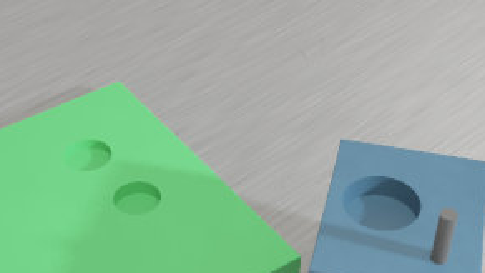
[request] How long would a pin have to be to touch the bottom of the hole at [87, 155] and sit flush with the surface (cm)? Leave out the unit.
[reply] 0.6
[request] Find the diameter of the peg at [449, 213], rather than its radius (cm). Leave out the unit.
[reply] 0.7
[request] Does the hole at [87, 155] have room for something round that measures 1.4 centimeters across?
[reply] Yes.
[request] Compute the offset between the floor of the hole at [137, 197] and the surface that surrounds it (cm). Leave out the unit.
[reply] 0.9
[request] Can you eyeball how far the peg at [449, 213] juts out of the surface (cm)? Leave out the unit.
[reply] 2.6
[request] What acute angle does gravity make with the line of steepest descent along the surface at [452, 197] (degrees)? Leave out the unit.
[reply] 90
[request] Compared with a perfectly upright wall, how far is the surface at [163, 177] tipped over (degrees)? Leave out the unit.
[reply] 90
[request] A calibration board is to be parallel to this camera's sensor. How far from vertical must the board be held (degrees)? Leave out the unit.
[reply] 40
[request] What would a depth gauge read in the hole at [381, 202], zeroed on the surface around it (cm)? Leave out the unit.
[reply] 1.2
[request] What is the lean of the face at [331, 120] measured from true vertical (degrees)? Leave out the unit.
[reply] 90
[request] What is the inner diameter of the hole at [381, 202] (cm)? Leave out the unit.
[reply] 3.4
